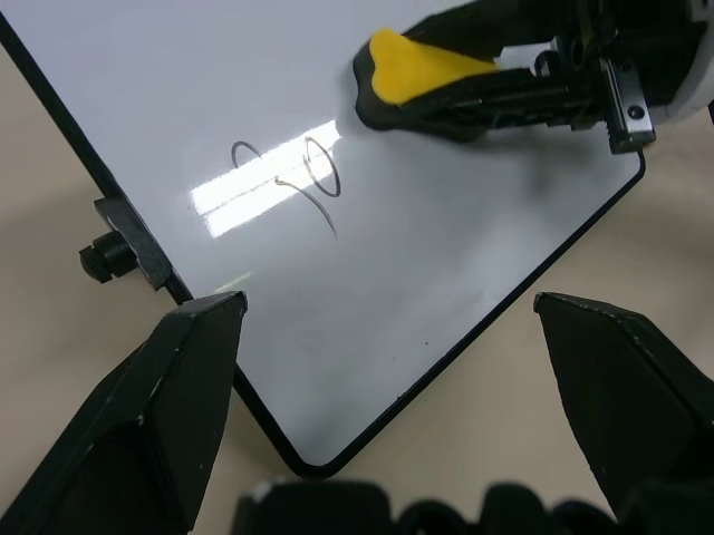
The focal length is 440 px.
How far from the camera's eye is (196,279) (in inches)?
6.11

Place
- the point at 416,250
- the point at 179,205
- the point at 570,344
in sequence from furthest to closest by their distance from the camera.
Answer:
the point at 416,250 > the point at 179,205 > the point at 570,344

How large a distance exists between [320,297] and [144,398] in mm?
115

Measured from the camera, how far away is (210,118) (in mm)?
164

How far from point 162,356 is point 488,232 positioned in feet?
0.593

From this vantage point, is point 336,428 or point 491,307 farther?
point 491,307

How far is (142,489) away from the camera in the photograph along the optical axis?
0.062 metres

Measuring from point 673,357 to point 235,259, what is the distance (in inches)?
5.29

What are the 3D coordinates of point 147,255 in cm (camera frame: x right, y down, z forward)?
(-6.9, -0.5, 14.5)

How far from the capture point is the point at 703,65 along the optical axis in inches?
6.45

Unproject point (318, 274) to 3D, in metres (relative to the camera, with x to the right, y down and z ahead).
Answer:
(-0.015, 0.002, 0.176)

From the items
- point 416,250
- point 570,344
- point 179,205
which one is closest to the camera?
point 570,344

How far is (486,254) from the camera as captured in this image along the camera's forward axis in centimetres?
21.7

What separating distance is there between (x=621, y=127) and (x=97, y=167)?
18.8 centimetres

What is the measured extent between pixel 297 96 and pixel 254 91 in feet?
0.058

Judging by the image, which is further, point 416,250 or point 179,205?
point 416,250

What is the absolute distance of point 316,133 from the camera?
0.601 feet

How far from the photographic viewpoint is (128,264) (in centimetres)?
14.2

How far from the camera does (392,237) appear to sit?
0.634 feet

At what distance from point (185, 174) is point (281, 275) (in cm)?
5.1

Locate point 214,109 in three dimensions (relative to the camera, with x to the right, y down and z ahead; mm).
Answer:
(-54, -61, 166)

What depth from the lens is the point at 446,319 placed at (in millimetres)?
201

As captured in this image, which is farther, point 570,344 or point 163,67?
point 163,67
